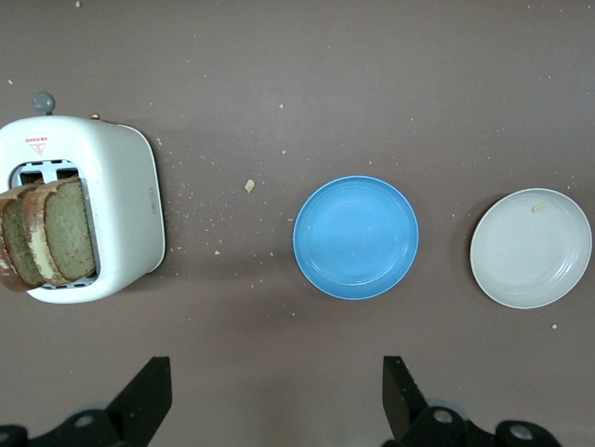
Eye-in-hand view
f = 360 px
Annotating this image, I draw a line starting at the gripper and ending at the slice at 54,214. Does it head left or right? left
Suppose the toaster at 48,148 gets bumped leftward in the photo. Does that move it toward the centre? no
